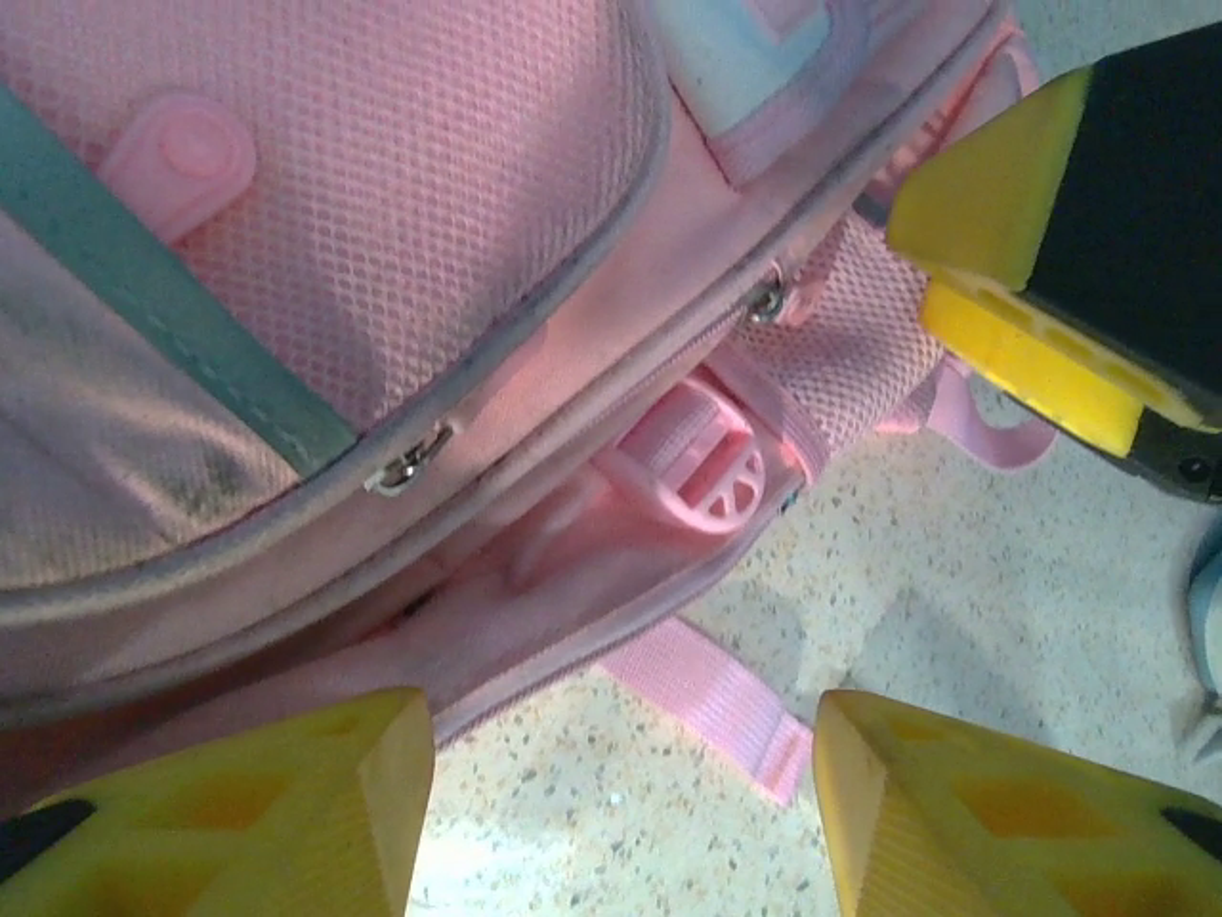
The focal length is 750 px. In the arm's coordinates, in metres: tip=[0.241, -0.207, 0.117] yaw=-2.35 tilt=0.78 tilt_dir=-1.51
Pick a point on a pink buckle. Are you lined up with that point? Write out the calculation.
Pink buckle: at (697, 469)
Where the gripper would land, going straight down: (384, 623)
Error right in the image ≈ 0.055 m
Error up in the image ≈ 0.037 m
Image right, in the arm's axes = (cos(yaw), sin(yaw)) = (cos(-2.35), sin(-2.35)) = (-0.703, -0.711)
Image up, in the arm's axes = (-sin(yaw), cos(yaw)) = (0.711, -0.703)
Move = error right * image right + error up * image up = 0.055 * (-0.703, -0.711) + 0.037 * (0.711, -0.703) = (-0.012, -0.065) m
Target = tip + move = (0.241, -0.207) + (-0.012, -0.065) = (0.229, -0.272) m
Distance to move = sqrt((-0.012)^2 + (-0.065)^2) = 0.066 m
Lined up (within 0.02 m)? 0.066 >= 0.02, so no
